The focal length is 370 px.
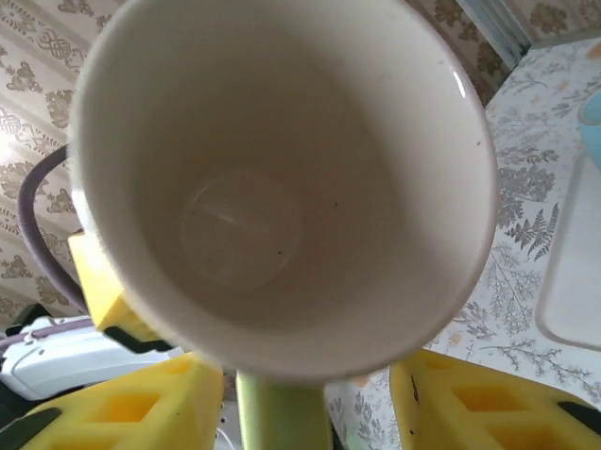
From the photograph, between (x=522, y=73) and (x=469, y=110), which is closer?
(x=469, y=110)

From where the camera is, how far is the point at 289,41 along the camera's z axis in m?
0.09

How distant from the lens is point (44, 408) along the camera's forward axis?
6.4cm

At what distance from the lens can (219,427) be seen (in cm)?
41.0

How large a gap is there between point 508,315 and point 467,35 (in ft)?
1.84

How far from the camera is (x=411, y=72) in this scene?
82mm

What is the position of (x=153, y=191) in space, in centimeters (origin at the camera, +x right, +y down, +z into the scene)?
(-3.5, -0.8, 8.8)

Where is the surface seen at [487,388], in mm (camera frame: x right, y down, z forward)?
(36, 32, 71)

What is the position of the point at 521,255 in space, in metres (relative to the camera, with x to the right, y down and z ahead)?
(0.276, 0.038, 0.456)

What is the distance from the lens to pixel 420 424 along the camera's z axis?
0.07 meters

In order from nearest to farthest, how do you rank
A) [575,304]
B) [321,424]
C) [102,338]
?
[321,424], [102,338], [575,304]

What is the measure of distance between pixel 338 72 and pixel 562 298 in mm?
413

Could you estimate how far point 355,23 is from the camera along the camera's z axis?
0.264 feet

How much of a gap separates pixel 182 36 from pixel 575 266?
461mm

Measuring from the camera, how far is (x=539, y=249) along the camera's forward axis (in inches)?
17.36

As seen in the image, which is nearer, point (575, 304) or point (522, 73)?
point (575, 304)

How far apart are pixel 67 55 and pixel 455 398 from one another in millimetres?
684

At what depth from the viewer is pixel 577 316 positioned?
0.36 metres

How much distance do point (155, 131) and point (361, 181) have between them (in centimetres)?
5.8

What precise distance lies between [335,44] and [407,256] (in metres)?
0.05

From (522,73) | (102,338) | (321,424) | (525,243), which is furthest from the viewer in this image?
(522,73)

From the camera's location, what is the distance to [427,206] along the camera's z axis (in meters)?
0.09

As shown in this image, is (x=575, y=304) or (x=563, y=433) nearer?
(x=563, y=433)
